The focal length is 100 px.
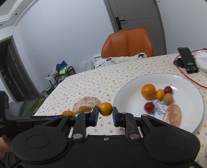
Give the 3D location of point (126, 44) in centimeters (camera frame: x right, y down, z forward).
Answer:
(17.1, -35.1, 77.2)

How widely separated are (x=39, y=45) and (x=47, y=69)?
64.2 cm

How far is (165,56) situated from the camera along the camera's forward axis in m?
0.420

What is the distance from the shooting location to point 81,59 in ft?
5.917

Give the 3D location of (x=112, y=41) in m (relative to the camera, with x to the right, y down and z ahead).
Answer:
(0.058, -0.392, 0.804)

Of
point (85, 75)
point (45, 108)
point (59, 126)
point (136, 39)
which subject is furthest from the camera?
point (136, 39)

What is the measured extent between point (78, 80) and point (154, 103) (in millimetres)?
379

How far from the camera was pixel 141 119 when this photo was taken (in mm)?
86

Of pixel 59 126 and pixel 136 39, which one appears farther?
pixel 136 39

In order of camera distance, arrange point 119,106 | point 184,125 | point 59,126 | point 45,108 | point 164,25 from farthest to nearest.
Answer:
point 164,25 > point 45,108 > point 119,106 > point 184,125 > point 59,126

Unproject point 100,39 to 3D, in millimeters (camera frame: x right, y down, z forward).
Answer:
(-109, -804, 1564)

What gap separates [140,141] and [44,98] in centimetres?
262.4

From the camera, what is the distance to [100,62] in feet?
2.708

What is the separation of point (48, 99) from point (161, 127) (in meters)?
0.483

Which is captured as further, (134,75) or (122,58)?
(122,58)

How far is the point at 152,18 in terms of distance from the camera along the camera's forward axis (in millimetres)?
1197

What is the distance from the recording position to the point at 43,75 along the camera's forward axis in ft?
7.038

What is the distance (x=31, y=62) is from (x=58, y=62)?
0.971m

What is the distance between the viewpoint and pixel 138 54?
2.132 feet

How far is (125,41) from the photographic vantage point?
30.02 inches

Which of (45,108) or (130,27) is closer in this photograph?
(45,108)

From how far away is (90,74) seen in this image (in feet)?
1.642

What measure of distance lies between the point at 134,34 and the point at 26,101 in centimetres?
360.9
